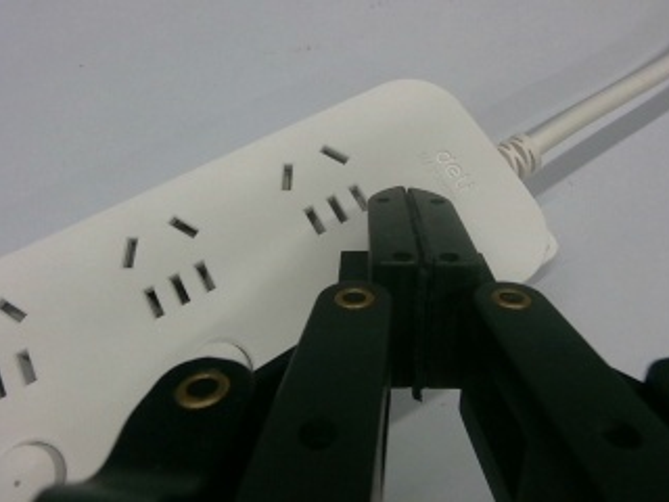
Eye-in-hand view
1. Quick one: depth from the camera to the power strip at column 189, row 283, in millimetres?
118 millimetres.
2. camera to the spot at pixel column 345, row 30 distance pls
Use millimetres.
186 millimetres.
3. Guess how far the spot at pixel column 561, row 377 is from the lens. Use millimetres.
58 millimetres.
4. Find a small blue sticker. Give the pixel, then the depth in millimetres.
I don't see any small blue sticker in this image.
